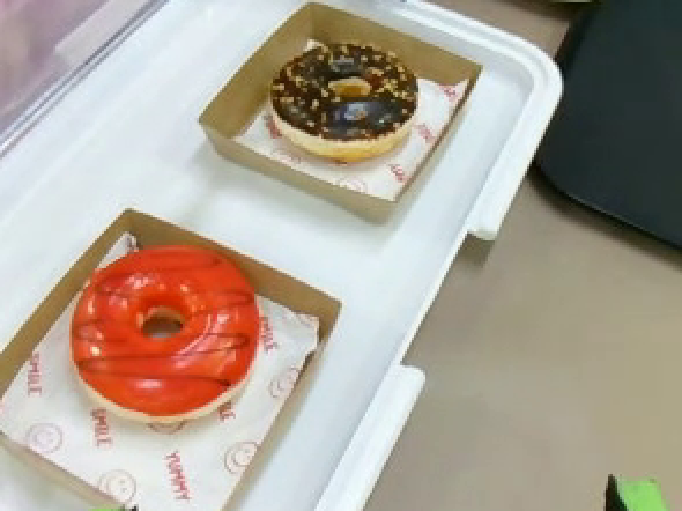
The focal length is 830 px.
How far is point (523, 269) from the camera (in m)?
0.48
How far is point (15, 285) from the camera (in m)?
0.44
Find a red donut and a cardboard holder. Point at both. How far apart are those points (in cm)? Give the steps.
Red donut: at (167, 320), depth ≈ 40.0 cm
Cardboard holder: at (324, 24), depth ≈ 55.4 cm
Gap across the image ≈ 21.1 cm
Depth gap = 55.4 − 40.0 = 15.4 cm
Total distance = √(gap across the image² + depth gap²) = √(21.1² + 15.4²) = 26.1 cm
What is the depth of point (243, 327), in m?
0.40
